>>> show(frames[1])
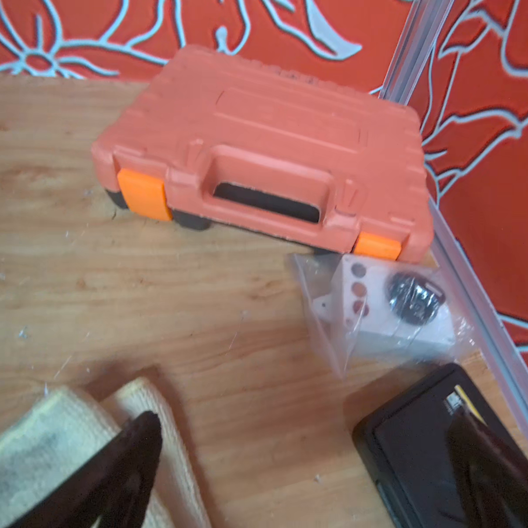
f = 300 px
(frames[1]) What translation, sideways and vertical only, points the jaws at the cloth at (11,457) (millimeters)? 142 millimetres to the left, then 55 millimetres down
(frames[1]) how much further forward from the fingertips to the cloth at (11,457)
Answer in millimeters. 23 millimetres
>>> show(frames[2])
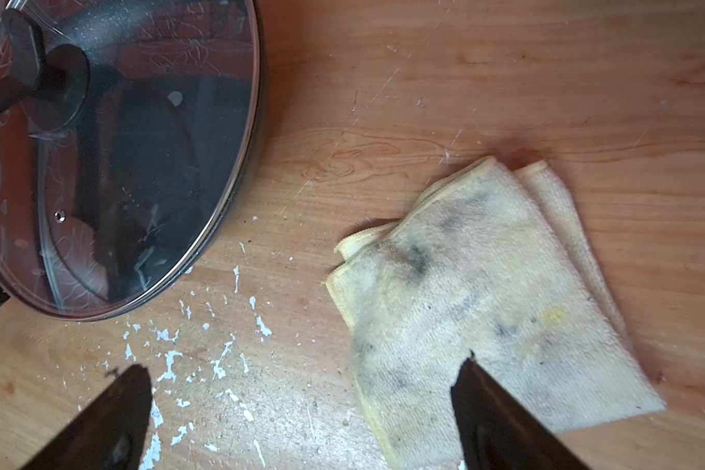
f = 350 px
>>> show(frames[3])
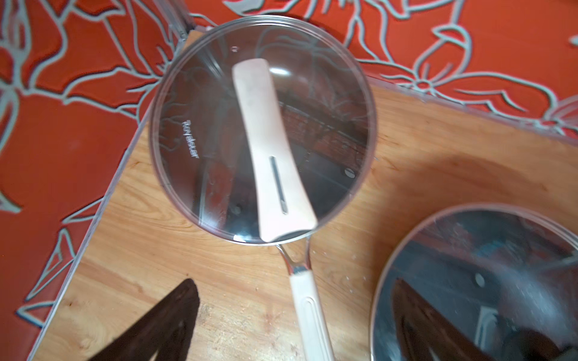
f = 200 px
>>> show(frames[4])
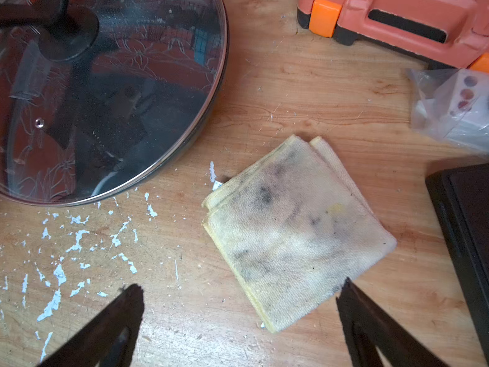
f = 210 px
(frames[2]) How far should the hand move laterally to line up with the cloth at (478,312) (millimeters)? 109 millimetres to the right
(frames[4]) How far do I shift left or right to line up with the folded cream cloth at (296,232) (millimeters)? 59 millimetres to the right
